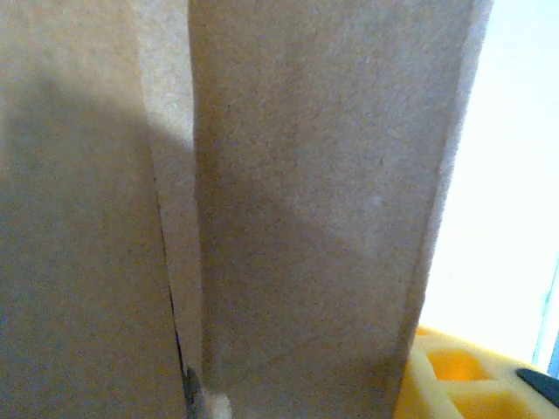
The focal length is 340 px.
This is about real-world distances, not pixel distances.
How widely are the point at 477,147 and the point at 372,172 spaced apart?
0.177 m

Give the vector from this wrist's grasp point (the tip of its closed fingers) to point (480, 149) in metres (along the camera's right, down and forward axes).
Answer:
(0.118, -0.070, 0.110)

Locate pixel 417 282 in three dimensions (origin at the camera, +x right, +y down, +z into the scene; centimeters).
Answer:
(2.7, 1.4, 6.6)

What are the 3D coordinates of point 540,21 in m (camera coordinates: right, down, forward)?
(0.138, -0.100, 0.181)

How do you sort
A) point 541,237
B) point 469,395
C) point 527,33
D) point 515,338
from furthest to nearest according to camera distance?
1. point 515,338
2. point 541,237
3. point 527,33
4. point 469,395

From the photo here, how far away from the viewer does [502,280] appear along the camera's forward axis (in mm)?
227

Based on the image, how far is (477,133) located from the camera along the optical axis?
0.659ft

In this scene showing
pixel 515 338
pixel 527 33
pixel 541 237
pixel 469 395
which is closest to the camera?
pixel 469 395

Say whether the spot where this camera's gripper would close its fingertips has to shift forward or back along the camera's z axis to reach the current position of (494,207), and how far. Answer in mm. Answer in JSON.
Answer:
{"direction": "forward", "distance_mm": 120}

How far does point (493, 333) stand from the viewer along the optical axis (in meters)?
0.240

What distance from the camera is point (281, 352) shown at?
3.00 inches

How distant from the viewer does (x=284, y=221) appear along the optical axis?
0.068 m

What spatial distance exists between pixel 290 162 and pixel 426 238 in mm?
29

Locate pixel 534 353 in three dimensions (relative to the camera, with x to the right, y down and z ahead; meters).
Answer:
(0.181, 0.103, 0.242)

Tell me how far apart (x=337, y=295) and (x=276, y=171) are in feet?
0.091

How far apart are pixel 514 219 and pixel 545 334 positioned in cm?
9.0

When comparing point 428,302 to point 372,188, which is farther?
point 428,302

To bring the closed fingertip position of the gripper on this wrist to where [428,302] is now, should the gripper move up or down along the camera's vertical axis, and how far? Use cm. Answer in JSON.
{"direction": "down", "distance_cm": 3.0}

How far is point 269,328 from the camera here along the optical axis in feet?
0.247

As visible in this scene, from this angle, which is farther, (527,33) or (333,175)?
(527,33)

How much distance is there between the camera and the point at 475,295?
0.762 feet

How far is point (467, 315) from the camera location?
0.237m

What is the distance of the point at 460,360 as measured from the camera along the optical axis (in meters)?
0.069

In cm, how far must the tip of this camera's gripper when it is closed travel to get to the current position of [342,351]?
2.5

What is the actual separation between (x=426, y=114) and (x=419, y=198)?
0.047 ft
